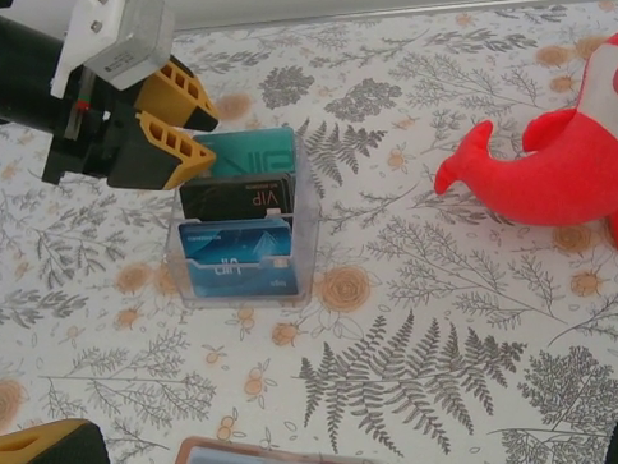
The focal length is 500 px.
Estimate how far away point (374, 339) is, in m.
0.365
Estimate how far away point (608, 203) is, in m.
0.343
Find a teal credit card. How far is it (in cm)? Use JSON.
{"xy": [247, 152], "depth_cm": 39.4}
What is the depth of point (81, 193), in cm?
49.8
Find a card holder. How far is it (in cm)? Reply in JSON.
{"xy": [249, 255], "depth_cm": 38.0}
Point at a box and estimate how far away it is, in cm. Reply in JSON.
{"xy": [278, 280], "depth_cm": 38.3}
